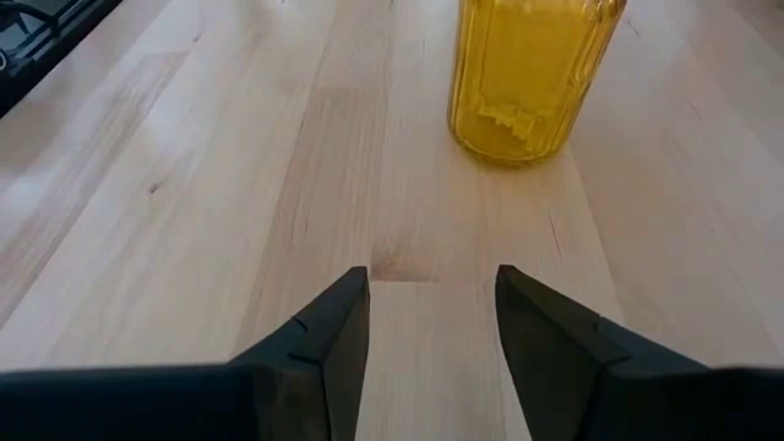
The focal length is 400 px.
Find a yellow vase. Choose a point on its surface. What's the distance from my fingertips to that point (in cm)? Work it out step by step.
Where the fingertips would meet: pixel (433, 289), depth ≈ 10.9 cm
Yellow vase: pixel (532, 42), depth ≈ 14.9 cm
Forward = object depth − fingertip depth = 14.9 − 10.9 = 4.0 cm
Right of the fingertips ≈ 4.1 cm
Down from the fingertips ≈ -8.6 cm
Straight-line distance = √(forward² + right² + down²) = √(4.0² + 4.1² + (-8.6)²) = 10.3 cm
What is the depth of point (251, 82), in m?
0.244
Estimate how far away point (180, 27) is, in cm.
29.3
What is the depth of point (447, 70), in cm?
24.3
